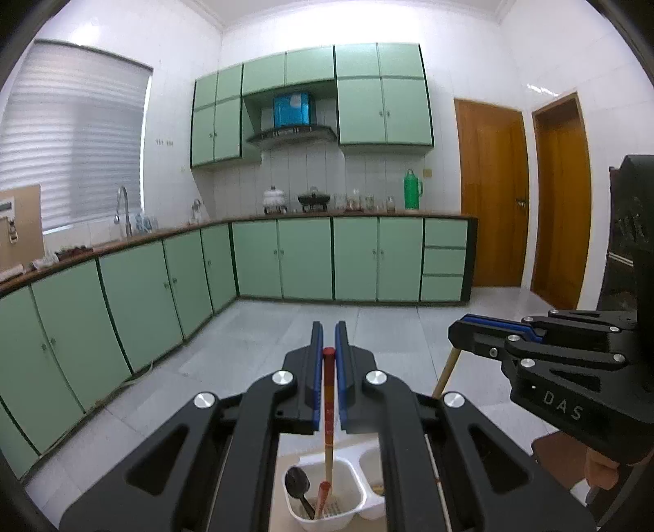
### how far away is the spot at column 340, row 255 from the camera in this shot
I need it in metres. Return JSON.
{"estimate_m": 1.995}

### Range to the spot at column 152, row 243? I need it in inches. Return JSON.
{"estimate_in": 47.2}

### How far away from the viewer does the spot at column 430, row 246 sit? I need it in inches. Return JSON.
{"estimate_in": 71.9}

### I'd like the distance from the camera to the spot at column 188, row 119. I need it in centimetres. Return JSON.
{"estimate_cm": 195.3}

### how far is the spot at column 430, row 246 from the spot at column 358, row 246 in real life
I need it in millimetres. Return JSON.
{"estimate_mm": 566}

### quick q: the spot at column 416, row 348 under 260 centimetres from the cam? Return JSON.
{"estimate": true}

